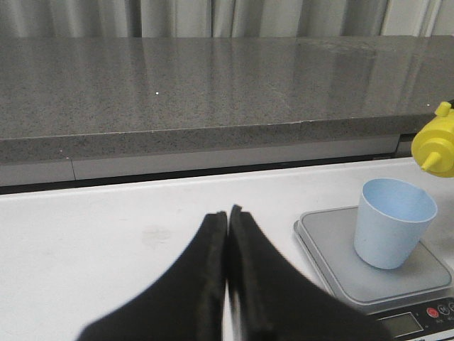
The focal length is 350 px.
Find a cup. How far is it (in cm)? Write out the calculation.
Pixel: (396, 211)
Opposite edges: (368, 263), (408, 182)
Size in the image = sqrt((408 - 368)^2 + (263 - 182)^2) = 90 px
True size: about 10.1 cm
Distance = focal length * true size / size in the image = 350 * 10.1 / 90 = 39.3 cm
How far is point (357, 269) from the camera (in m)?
0.394
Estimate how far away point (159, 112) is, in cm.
59.1
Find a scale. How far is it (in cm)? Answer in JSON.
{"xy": [410, 298], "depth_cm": 36.9}
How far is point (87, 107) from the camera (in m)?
0.597
